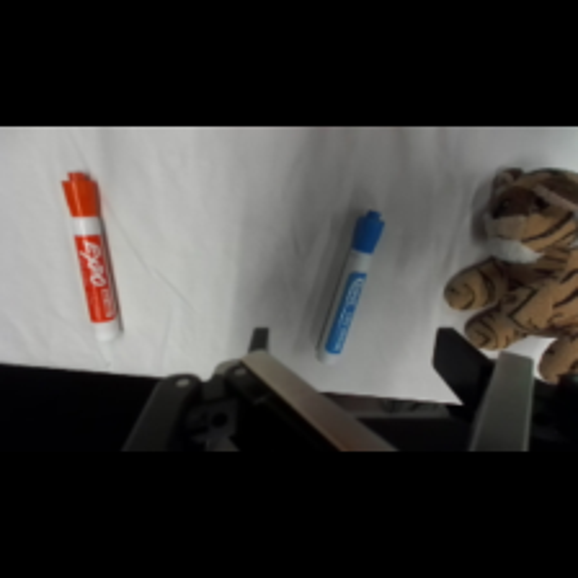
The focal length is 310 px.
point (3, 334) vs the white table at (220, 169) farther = point (3, 334)
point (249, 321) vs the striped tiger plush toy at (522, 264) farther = point (249, 321)
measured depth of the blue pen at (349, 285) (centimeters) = 23.6
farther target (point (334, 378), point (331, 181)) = point (334, 378)
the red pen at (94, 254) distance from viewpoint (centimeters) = 22.4
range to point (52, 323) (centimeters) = 25.3
